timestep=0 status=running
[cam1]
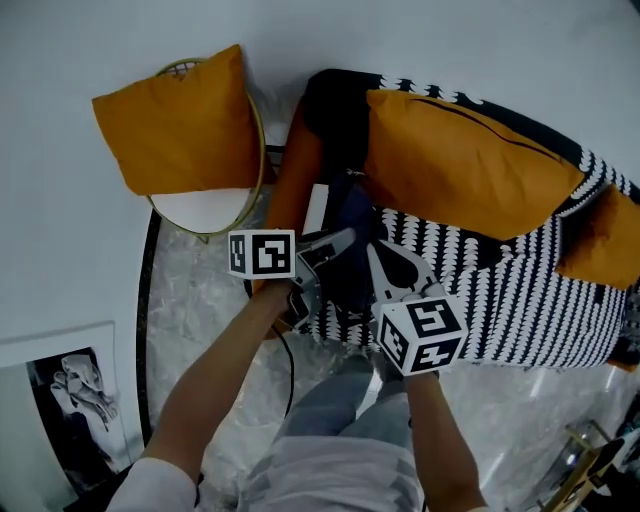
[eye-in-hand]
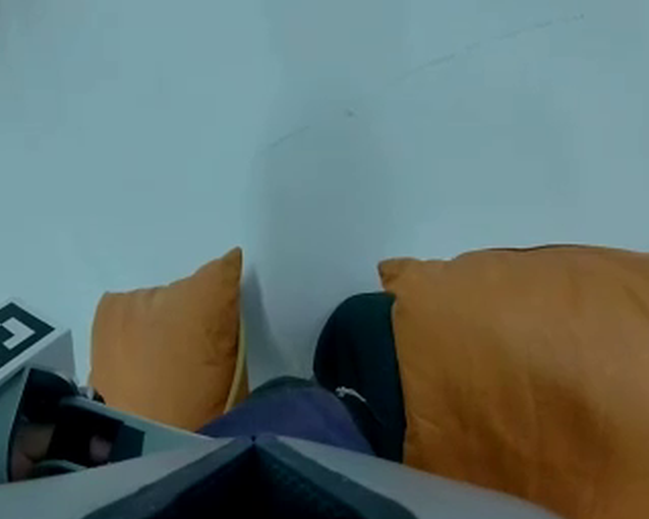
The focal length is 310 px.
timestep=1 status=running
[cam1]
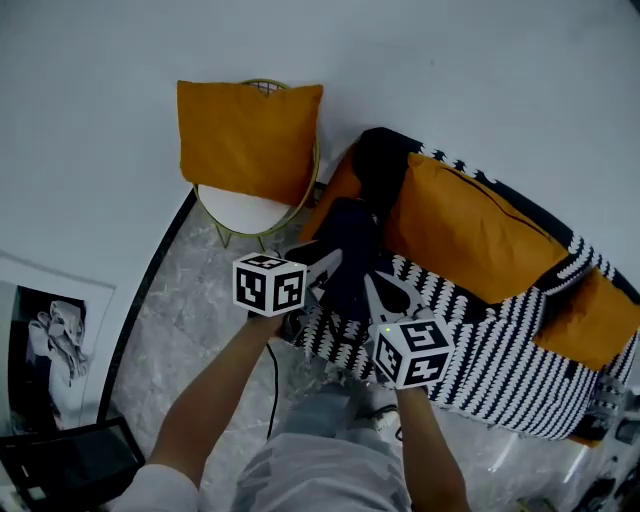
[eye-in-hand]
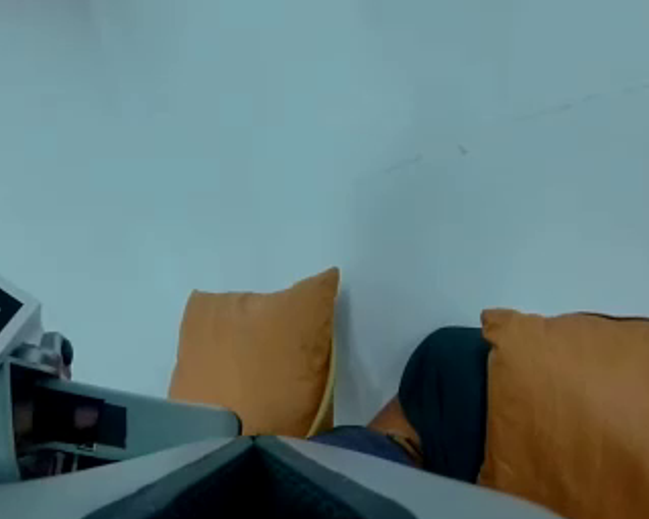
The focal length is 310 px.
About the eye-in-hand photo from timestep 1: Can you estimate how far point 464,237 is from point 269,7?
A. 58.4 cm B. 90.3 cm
A.
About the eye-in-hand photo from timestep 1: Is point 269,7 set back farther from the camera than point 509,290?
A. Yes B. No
A.
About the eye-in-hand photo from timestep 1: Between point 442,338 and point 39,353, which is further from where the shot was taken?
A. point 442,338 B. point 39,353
A.
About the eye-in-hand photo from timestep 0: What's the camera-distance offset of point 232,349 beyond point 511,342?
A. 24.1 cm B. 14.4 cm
A.
